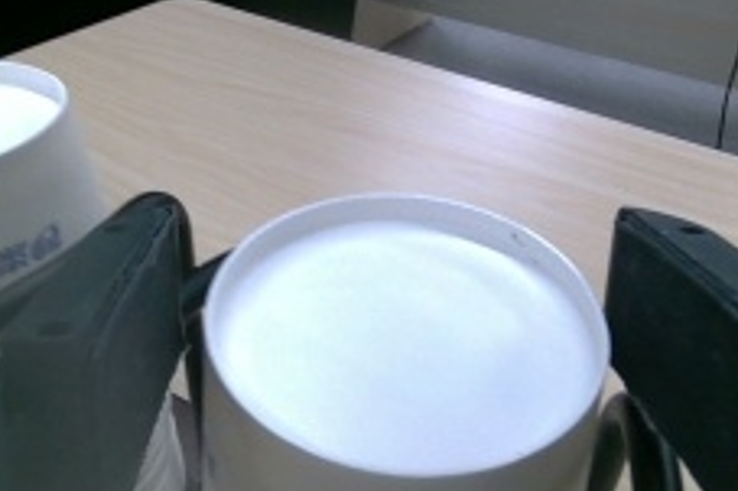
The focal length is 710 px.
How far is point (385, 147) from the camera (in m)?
0.411
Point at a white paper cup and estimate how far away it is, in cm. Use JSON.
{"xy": [404, 320], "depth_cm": 8.7}
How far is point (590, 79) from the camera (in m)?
1.506
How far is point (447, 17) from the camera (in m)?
1.631
